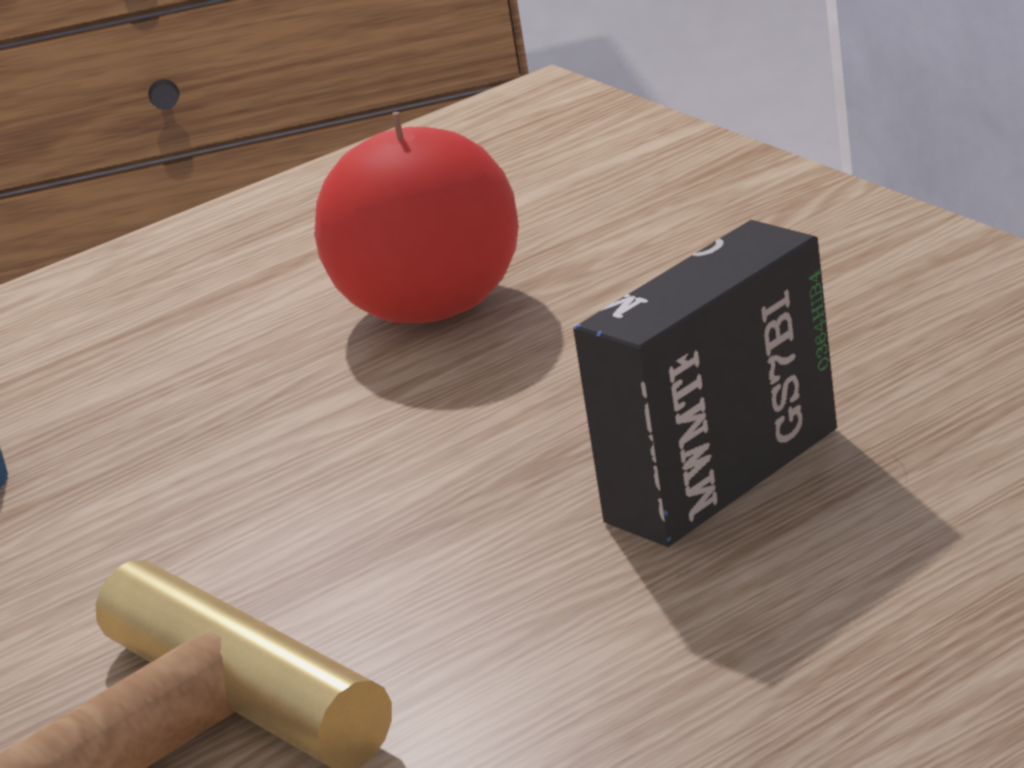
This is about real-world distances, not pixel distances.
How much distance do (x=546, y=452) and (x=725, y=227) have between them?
0.17 m

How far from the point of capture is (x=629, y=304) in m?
0.76

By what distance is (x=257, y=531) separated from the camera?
2.676 feet

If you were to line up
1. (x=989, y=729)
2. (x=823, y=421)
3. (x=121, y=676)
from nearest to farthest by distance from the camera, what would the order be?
(x=989, y=729) < (x=121, y=676) < (x=823, y=421)

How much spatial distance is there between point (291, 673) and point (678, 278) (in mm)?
179

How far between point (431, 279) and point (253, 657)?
228 mm

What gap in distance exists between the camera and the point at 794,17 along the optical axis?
10.160 feet

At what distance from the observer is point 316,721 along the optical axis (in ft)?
2.23

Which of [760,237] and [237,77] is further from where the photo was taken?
[237,77]

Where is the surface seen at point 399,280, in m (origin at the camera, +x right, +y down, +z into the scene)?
(-0.041, -0.038, 0.896)

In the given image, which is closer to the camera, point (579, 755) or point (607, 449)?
point (579, 755)

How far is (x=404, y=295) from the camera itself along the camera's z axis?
900mm

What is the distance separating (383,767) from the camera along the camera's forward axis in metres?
0.69

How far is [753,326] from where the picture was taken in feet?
2.53

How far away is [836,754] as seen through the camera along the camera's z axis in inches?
26.19

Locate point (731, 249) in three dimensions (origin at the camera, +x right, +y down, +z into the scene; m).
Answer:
(0.070, -0.043, 0.783)

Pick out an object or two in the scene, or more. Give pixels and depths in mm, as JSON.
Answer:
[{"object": "box", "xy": [707, 380], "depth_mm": 761}]
